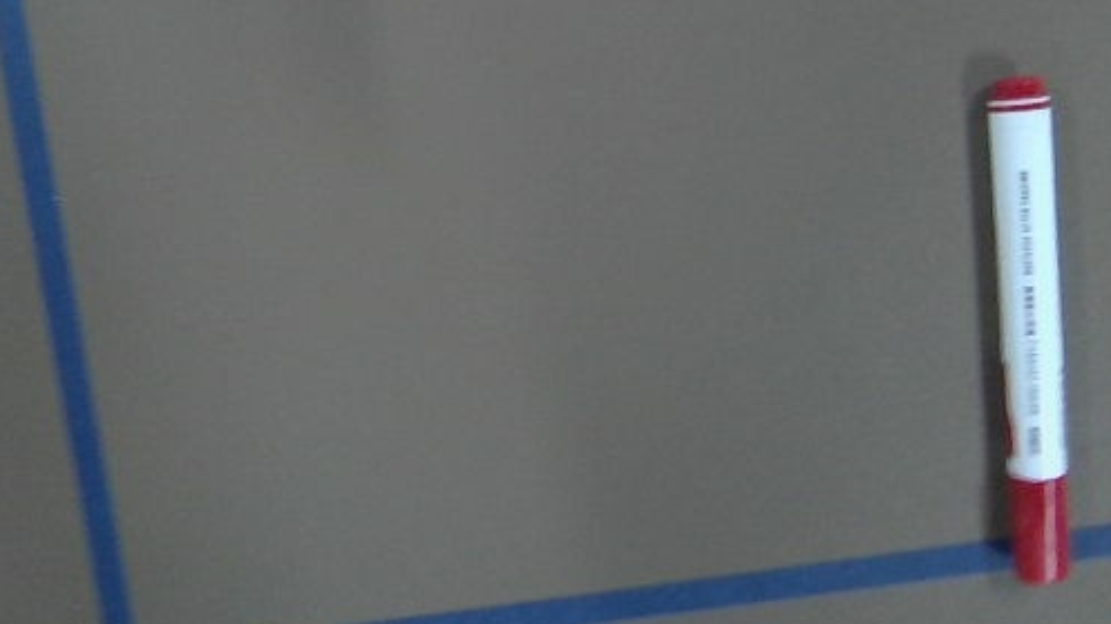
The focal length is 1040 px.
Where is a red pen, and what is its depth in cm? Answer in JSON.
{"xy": [1020, 115], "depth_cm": 29.7}
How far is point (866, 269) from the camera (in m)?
0.31
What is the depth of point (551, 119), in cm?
30.6
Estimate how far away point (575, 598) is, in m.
0.32
